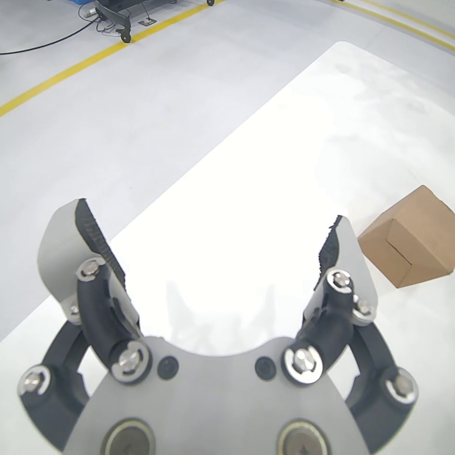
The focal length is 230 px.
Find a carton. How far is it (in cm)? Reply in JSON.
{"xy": [416, 237], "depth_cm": 23.7}
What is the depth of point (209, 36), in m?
1.760
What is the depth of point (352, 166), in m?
0.388
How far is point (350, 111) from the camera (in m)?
0.457
